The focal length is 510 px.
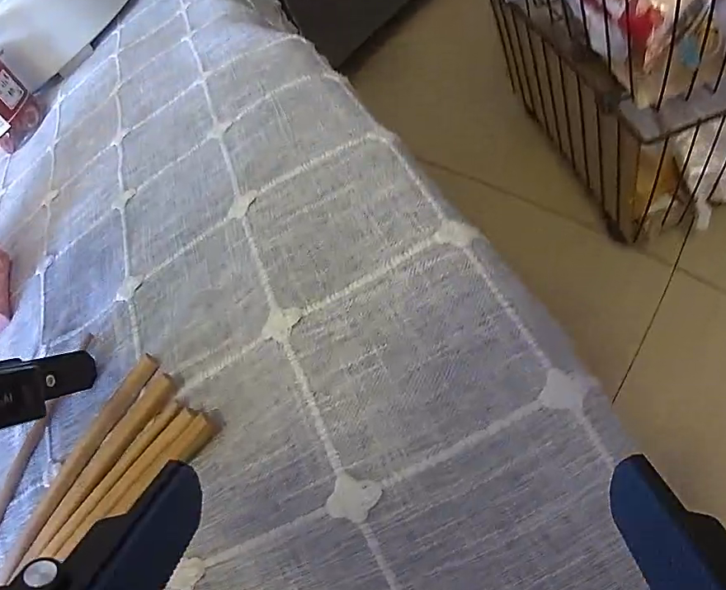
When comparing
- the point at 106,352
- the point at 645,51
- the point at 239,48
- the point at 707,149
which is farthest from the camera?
the point at 707,149

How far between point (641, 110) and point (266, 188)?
0.863ft

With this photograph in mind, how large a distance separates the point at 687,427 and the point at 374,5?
709 millimetres

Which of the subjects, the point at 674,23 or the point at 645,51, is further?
the point at 645,51

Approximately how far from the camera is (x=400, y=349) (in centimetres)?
17.0

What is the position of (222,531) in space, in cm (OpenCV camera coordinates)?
(-5.1, 8.2, 16.0)

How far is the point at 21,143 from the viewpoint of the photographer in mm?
390

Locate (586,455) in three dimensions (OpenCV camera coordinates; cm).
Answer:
(6.5, 4.7, 13.3)

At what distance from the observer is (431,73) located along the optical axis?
70.2 cm

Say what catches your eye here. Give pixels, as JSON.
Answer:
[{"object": "wire rack", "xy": [688, 25]}]

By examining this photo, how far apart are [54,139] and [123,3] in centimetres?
18.3

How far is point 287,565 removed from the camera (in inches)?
5.80

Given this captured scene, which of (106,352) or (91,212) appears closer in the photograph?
(106,352)

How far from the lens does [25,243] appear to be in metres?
0.307

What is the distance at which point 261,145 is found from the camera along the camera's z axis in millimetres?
247

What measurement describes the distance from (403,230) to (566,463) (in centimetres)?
10.3

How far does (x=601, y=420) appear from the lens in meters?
0.139

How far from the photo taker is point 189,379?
197 millimetres
